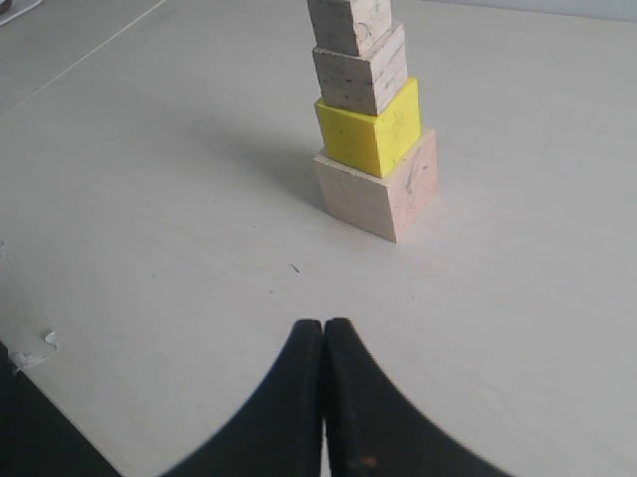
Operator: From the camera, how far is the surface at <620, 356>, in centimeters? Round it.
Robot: 35 cm
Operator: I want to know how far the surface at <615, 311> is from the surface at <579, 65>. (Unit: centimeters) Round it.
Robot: 32 cm
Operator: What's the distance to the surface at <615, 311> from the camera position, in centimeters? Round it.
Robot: 37 cm
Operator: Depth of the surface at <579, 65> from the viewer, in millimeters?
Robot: 563 mm
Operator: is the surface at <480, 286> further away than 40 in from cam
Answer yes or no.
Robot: no
